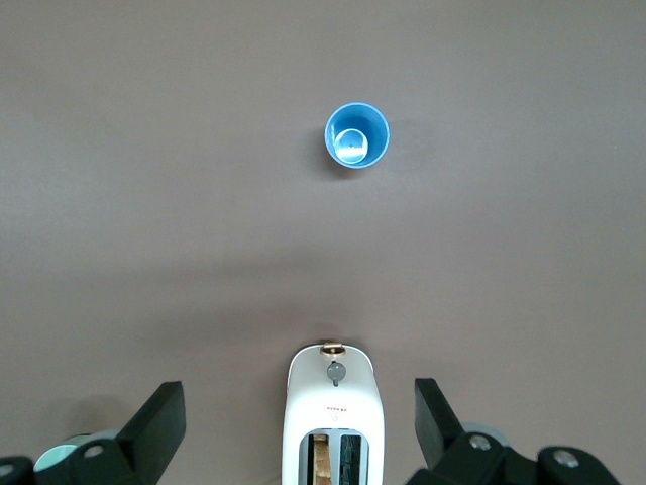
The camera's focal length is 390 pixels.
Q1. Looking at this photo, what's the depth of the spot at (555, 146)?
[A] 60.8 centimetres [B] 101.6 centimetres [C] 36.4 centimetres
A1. [A] 60.8 centimetres

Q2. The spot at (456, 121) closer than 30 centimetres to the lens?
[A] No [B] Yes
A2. [A] No

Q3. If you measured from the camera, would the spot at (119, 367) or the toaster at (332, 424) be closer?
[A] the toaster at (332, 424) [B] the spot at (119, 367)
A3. [A] the toaster at (332, 424)

